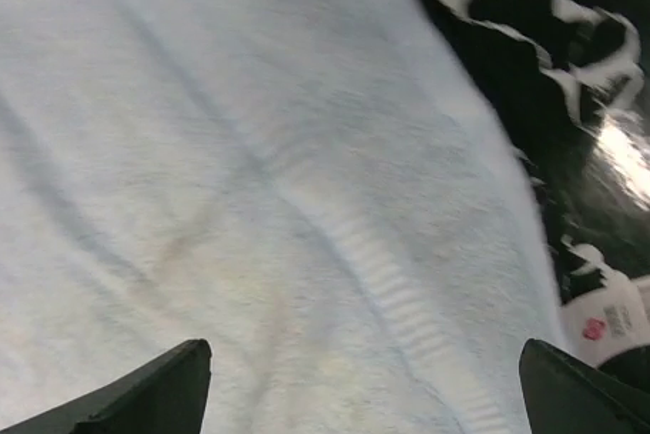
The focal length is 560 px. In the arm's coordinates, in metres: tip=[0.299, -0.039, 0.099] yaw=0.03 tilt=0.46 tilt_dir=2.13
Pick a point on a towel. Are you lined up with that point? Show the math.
Towel: pixel (217, 137)
Where the gripper would land: (413, 242)
Error right in the image ≈ -0.075 m
Error up in the image ≈ 0.037 m
Image right, in the arm's axes = (cos(yaw), sin(yaw)) = (cos(0.03), sin(0.03)) = (1.000, 0.030)
Image up, in the arm's axes = (-sin(yaw), cos(yaw)) = (-0.030, 1.000)
Move = error right · image right + error up · image up = -0.075 · (1.000, 0.030) + 0.037 · (-0.030, 1.000) = (-0.076, 0.035) m
New position = tip + move = (0.299, -0.039) + (-0.076, 0.035) = (0.223, -0.004) m
Length of the move = √((-0.076)² + 0.035²) = 0.084 m
Lined up (within 0.02 m)? 0.084 ≥ 0.02, so no
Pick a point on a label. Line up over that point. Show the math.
Label: pixel (636, 313)
Where the gripper would land: (413, 242)
Error right in the image ≈ 0.085 m
Error up in the image ≈ -0.023 m
Image right, in the arm's axes = (cos(yaw), sin(yaw)) = (cos(0.03), sin(0.03)) = (1.000, 0.030)
Image up, in the arm's axes = (-sin(yaw), cos(yaw)) = (-0.030, 1.000)
Move = error right · image right + error up · image up = 0.085 · (1.000, 0.030) + (-0.023) · (-0.030, 1.000) = (0.086, -0.020) m
New position = tip + move = (0.299, -0.039) + (0.086, -0.020) = (0.385, -0.059) m
Length of the move = √(0.086² + (-0.020)²) = 0.088 m
Lined up already (within 0.02 m)? 0.088 ≥ 0.02, so no
